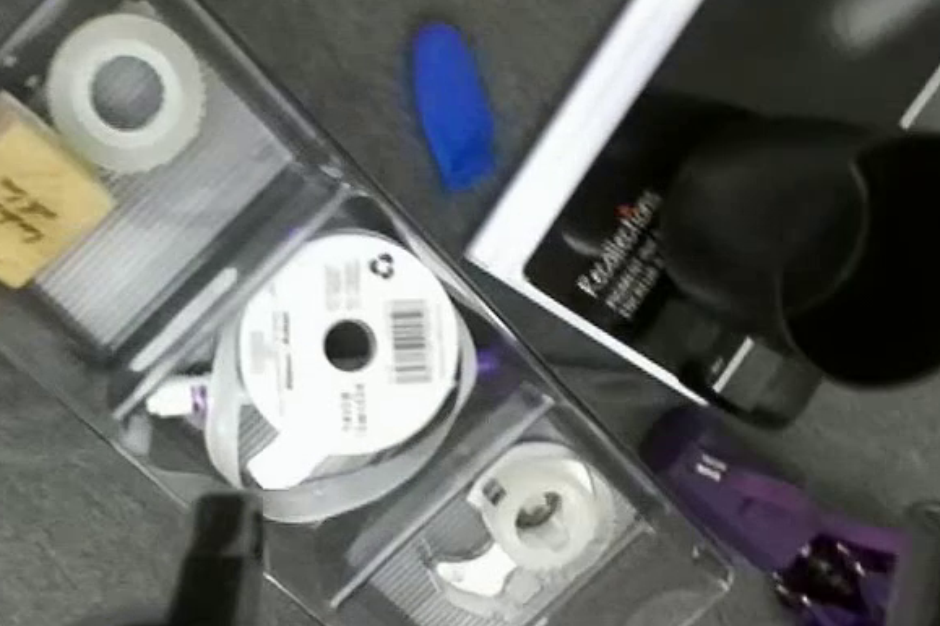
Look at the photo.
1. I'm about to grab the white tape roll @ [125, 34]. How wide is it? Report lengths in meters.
Something like 0.054m.
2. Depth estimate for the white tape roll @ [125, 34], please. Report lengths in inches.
Depth: 16.2in.
